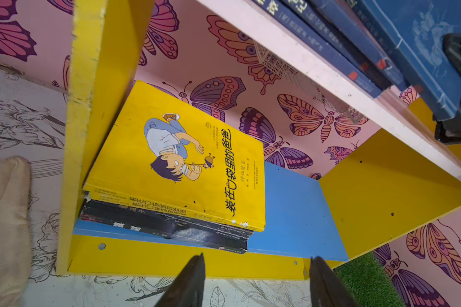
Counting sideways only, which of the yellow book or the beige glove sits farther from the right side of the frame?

the beige glove

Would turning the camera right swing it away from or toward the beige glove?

away from

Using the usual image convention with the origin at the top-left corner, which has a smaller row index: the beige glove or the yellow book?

the yellow book

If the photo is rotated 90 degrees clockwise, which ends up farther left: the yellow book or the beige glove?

the beige glove

